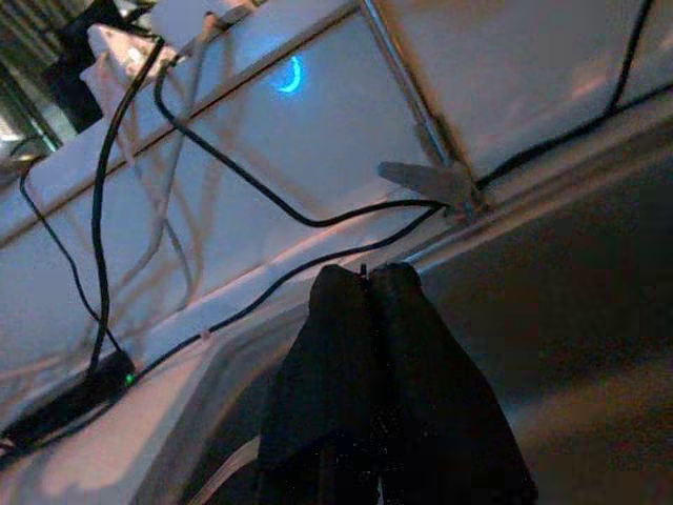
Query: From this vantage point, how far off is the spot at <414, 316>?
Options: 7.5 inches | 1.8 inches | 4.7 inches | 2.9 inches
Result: 2.9 inches
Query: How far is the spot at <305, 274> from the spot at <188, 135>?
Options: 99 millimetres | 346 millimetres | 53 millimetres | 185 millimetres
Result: 185 millimetres
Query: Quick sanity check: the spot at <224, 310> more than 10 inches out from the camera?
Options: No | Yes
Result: Yes
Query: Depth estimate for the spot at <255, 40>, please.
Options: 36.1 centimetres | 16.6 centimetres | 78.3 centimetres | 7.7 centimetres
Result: 36.1 centimetres
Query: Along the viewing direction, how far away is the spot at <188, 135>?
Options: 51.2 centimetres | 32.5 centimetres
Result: 32.5 centimetres
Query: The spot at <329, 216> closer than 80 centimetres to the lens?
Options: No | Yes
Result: Yes
